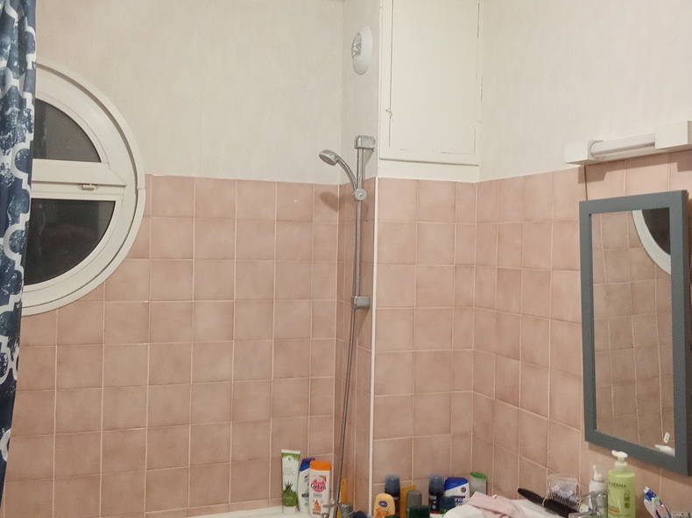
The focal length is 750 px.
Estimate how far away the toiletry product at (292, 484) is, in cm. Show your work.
Endpoints: (290, 450), (290, 511)
True size ≈ 23.1 cm
Size in pixels = 511 - 450 = 61 px
Depth = focal length * true size / size in pixels = 750 * 23.1 / 61 = 284.0 cm
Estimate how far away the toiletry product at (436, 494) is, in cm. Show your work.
Endpoints: (436, 475), (436, 513)
True size ≈ 13.2 cm
Size in pixels = 513 - 475 = 38 px
Depth = focal length * true size / size in pixels = 750 * 13.2 / 38 = 260.5 cm
